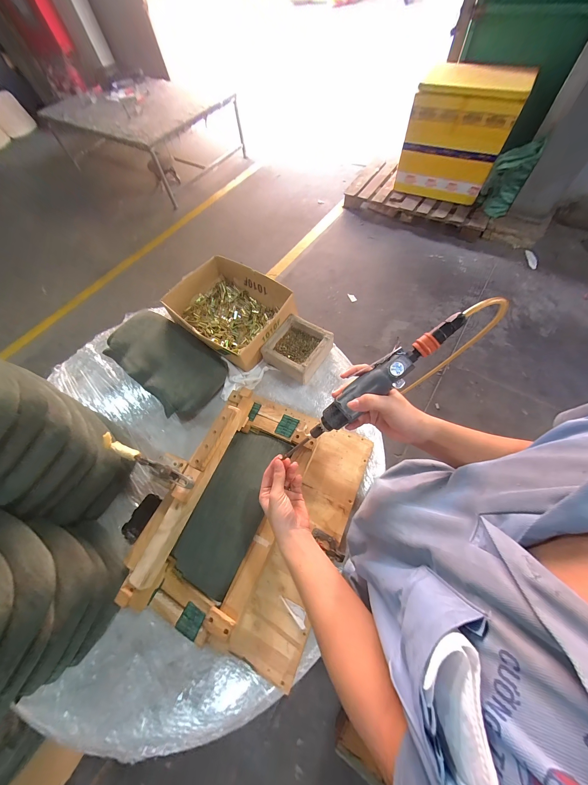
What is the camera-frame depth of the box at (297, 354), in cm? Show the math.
Edge pixels: (274, 332), (323, 362)
Actual span parallel to the image plane: about 18.2 cm
Apparent span = sqrt((323 - 274)^2 + (362 - 332)^2) = 57 px
Focal length: about 260 px
Distance = focal length * actual span / apparent span = 260 * 18.2 / 57 = 83.0 cm
